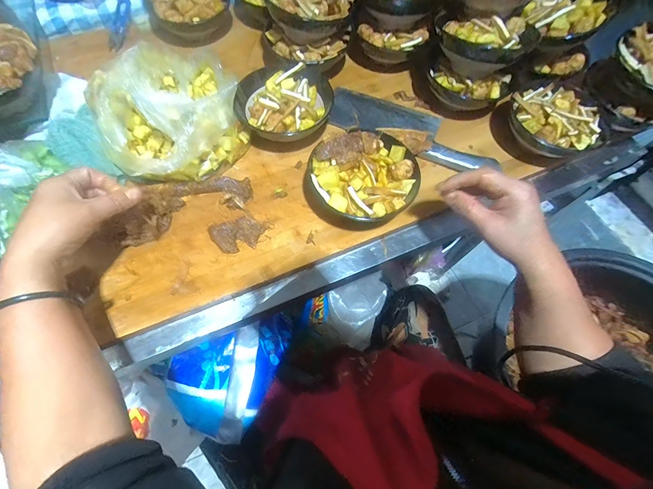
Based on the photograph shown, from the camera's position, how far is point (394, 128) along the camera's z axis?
0.47 m

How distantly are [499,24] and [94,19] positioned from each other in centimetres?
66.9

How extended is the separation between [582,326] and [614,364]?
0.155 feet

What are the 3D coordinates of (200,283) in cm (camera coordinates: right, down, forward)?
(-14.2, 4.3, 36.3)

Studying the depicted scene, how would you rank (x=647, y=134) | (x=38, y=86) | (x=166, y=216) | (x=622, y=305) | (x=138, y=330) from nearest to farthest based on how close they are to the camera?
(x=138, y=330), (x=166, y=216), (x=38, y=86), (x=647, y=134), (x=622, y=305)

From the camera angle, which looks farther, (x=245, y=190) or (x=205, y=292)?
(x=245, y=190)

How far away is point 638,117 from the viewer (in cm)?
56.0

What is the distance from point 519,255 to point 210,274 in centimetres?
31.8

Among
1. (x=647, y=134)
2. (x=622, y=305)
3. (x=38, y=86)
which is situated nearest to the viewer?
(x=38, y=86)

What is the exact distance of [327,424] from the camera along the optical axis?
0.29 meters

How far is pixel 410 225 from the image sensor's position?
1.348 ft

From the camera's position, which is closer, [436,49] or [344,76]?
[436,49]

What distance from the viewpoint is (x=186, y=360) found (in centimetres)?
48.9

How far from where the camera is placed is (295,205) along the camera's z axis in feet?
1.34

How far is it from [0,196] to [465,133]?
611 millimetres

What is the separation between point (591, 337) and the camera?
31.4cm

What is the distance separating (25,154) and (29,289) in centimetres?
24.7

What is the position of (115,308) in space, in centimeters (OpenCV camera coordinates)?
(-22.9, 7.0, 34.9)

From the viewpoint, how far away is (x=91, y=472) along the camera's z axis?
8.32 inches

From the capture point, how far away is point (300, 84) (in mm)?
459

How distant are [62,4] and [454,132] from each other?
691 mm

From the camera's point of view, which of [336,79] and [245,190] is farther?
[336,79]

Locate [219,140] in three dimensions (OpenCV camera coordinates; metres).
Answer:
(-0.136, -0.133, 0.411)
